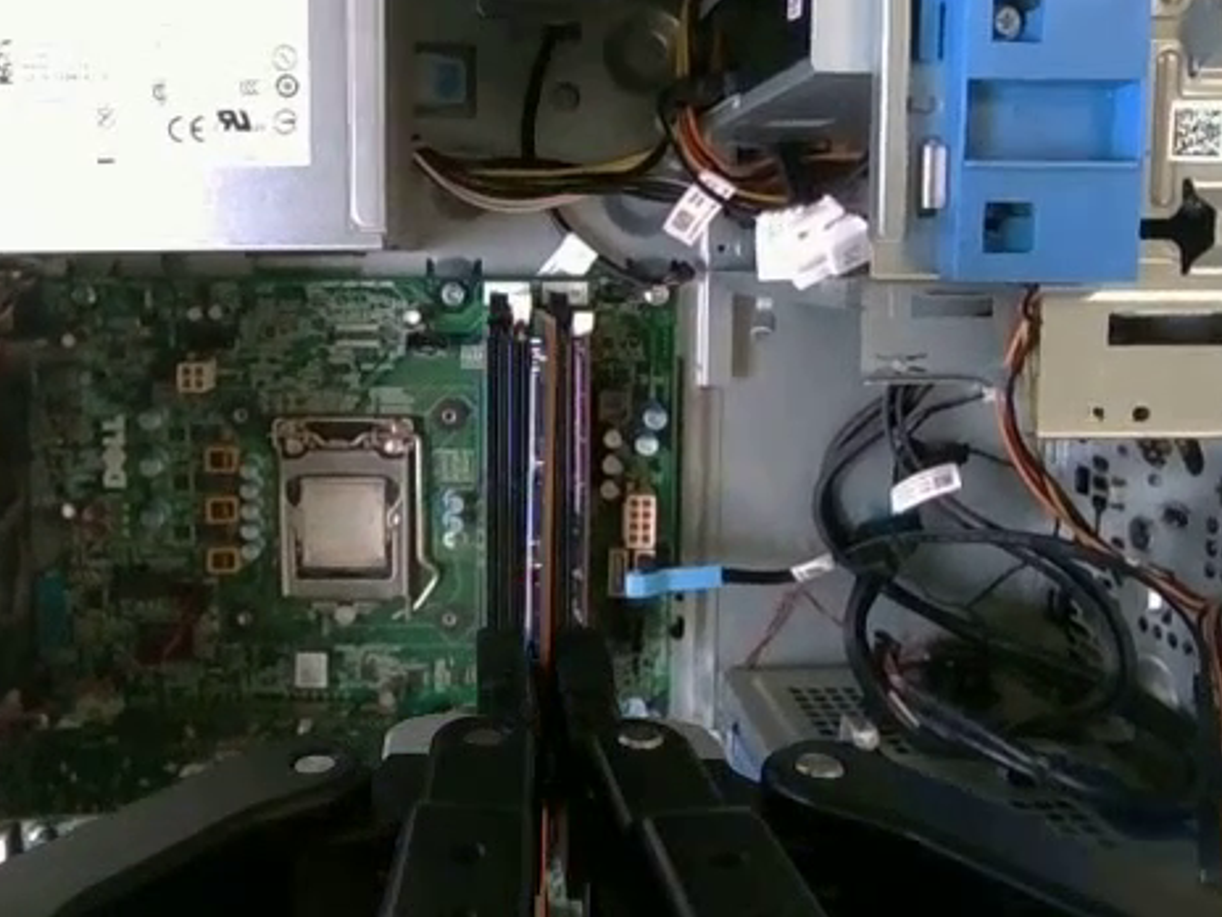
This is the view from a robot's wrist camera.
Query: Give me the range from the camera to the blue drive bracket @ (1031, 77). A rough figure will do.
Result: 21 cm
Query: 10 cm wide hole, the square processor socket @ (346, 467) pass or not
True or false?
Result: true
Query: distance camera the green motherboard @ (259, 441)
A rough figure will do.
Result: 37 cm
